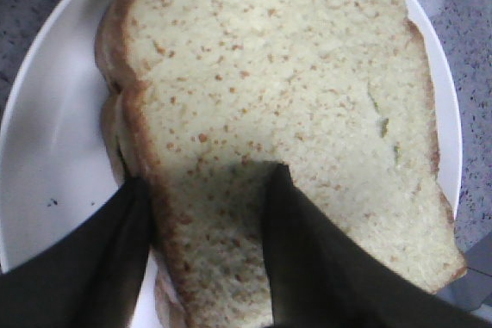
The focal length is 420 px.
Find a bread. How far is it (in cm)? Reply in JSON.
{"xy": [285, 77], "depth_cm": 12.5}
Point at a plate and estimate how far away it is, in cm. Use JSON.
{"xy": [44, 127], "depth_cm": 12.5}
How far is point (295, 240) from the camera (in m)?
0.099
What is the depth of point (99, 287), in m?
0.077
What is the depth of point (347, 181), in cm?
13.6
